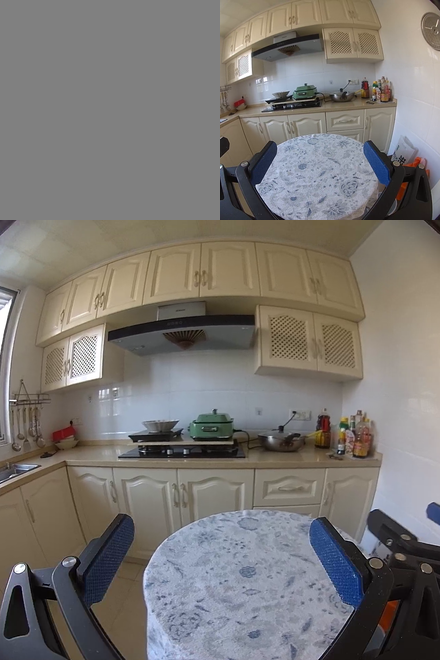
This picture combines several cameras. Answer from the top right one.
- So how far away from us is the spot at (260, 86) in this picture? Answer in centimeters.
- 151.0 centimeters.
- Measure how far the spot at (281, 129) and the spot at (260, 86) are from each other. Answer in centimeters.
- 100.9 centimeters.
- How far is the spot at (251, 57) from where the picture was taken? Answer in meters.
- 1.086 meters.
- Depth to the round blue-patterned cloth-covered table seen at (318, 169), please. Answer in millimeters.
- 374 millimeters.
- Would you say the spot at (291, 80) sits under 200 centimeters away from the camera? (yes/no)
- Yes.
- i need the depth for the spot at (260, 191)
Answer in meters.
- 0.225 meters.
